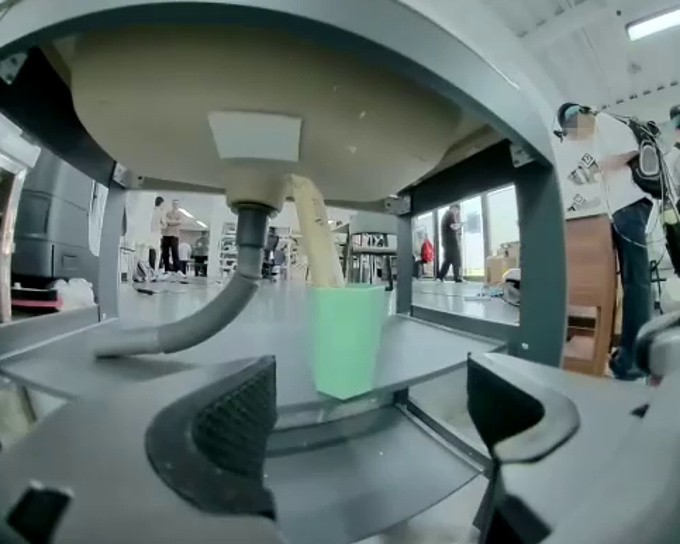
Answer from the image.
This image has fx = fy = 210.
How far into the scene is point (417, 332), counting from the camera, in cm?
36.3
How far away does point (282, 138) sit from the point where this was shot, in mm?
178
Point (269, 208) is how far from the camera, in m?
0.251
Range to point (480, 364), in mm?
90
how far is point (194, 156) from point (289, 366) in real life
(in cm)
25.4
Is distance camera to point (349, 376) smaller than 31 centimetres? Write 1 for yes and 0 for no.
1
